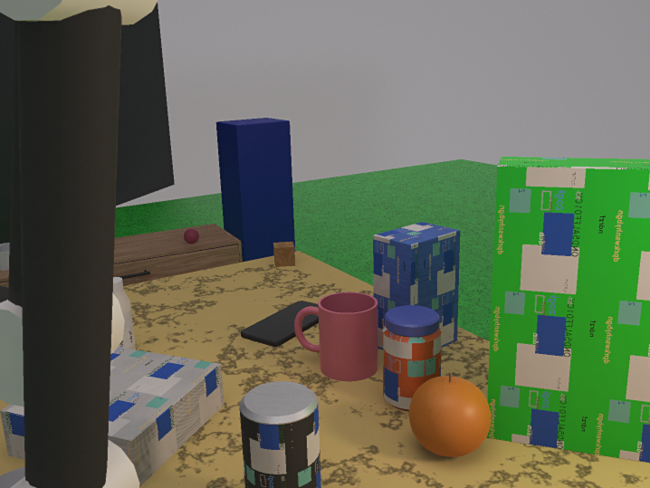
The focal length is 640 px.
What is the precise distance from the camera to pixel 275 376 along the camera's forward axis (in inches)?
33.02

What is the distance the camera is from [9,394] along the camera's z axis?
1.171ft

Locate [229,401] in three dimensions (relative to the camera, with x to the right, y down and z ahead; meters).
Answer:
(-0.115, 0.190, 0.780)

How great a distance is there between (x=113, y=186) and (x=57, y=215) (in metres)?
0.03

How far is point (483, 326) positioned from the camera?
2.74 m

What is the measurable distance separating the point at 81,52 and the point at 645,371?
0.57 m

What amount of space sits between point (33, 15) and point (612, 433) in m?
0.62

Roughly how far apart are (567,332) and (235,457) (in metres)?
0.36

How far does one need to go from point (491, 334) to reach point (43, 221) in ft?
1.56

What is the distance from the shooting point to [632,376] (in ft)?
2.05

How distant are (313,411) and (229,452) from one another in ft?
0.63

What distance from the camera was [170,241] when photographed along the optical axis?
8.057ft

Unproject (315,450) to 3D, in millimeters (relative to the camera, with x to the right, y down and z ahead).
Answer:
(-8, 173, 542)

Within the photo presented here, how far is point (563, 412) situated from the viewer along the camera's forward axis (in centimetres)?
65.6

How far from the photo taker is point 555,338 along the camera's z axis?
0.64m

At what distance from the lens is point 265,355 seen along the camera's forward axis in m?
0.90

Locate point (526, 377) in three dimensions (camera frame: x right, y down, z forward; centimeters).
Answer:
(20.5, 13.5, 65.9)

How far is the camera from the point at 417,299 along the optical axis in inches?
33.39
